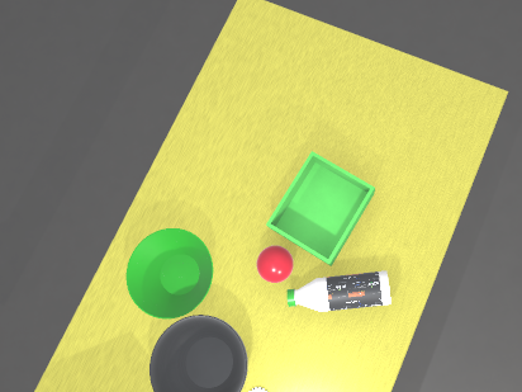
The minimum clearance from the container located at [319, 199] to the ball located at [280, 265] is 1.7 centimetres.
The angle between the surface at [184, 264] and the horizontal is 0°.
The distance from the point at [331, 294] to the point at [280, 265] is 10.2 centimetres.
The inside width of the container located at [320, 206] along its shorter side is 12.1 centimetres.
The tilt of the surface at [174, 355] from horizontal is 53°.
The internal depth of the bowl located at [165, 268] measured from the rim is 6.1 centimetres.
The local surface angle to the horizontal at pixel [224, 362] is 0°.
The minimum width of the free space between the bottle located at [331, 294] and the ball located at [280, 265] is 1.7 centimetres.
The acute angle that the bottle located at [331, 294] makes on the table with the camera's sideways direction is 5°.
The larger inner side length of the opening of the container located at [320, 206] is 14.6 centimetres.
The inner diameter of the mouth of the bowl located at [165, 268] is 15.4 centimetres.
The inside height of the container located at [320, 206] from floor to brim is 5.5 centimetres.
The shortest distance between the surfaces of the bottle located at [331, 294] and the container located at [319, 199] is 1.9 centimetres.
